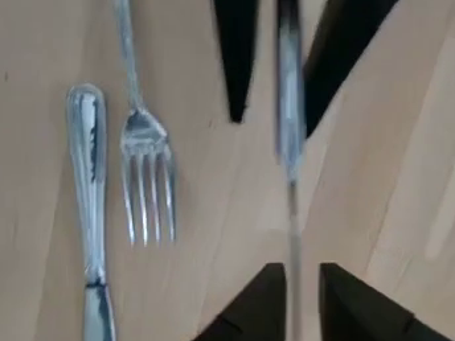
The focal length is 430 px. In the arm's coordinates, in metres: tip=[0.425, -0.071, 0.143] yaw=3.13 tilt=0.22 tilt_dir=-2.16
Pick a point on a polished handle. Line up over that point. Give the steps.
Polished handle: pixel (119, 5)
Going straight down, the gripper lands at: (250, 199)
Gap right in the picture ≈ -0.067 m
Gap up in the picture ≈ 0.101 m
Picture right, in the arm's axes = (cos(yaw), sin(yaw)) = (cos(3.13), sin(3.13)) = (-1.000, 0.012)
Picture up, in the arm's axes = (-sin(yaw), cos(yaw)) = (-0.012, -1.000)
Move = gap right × picture right + gap up × picture up = -0.067 × (-1.000, 0.012) + 0.101 × (-0.012, -1.000) = (0.066, -0.102) m
New position = tip + move = (0.425, -0.071) + (0.066, -0.102) = (0.491, -0.173) m
Length of the move = √(0.066² + (-0.102)²) = 0.121 m
Already lined up (within 0.02 m)? 0.121 ≥ 0.02, so no
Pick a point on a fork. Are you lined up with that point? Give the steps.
Fork: pixel (146, 140)
Going straight down, the gripper lands at: (250, 199)
Gap right in the picture ≈ -0.057 m
Gap up in the picture ≈ 0.034 m
Picture right, in the arm's axes = (cos(yaw), sin(yaw)) = (cos(3.13), sin(3.13)) = (-1.000, 0.012)
Picture up, in the arm's axes = (-sin(yaw), cos(yaw)) = (-0.012, -1.000)
Move = gap right × picture right + gap up × picture up = -0.057 × (-1.000, 0.012) + 0.034 × (-0.012, -1.000) = (0.057, -0.035) m
New position = tip + move = (0.425, -0.071) + (0.057, -0.035) = (0.482, -0.106) m
Length of the move = √(0.057² + (-0.035)²) = 0.067 m
Lined up (within 0.02 m)? 0.067 ≥ 0.02, so no
